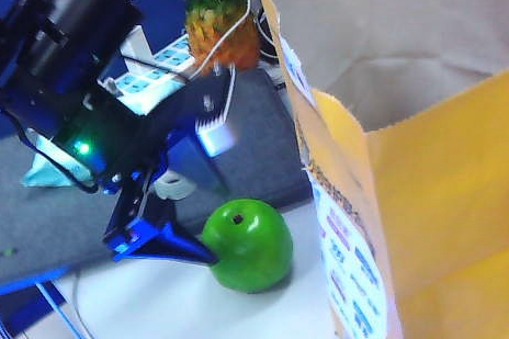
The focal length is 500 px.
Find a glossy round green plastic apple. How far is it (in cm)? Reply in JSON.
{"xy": [246, 232], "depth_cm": 41.8}
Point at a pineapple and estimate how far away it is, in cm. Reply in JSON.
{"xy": [216, 4], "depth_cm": 66.2}
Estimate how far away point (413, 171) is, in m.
0.138
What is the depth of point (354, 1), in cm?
25.9
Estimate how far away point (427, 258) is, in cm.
16.1
